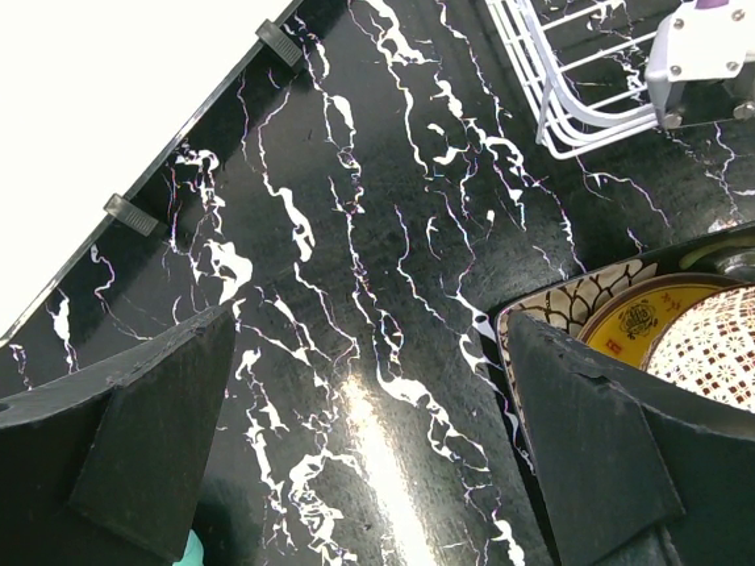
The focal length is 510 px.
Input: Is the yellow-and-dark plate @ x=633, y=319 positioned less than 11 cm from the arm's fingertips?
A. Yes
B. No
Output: B. No
